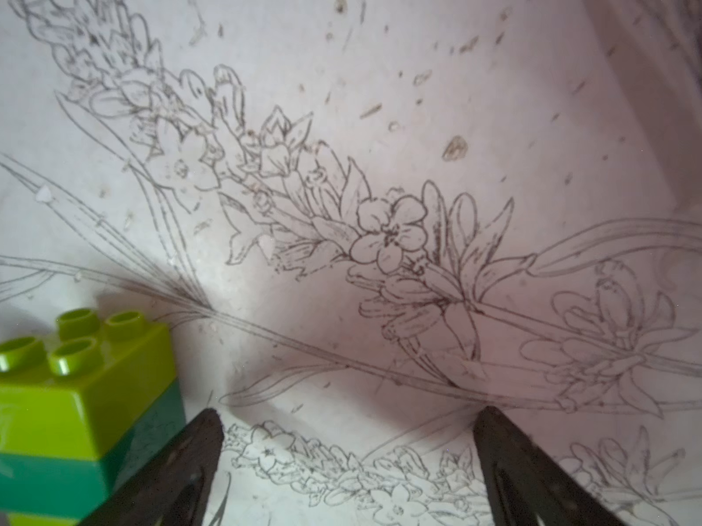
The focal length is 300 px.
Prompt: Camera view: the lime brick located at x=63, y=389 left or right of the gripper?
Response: left

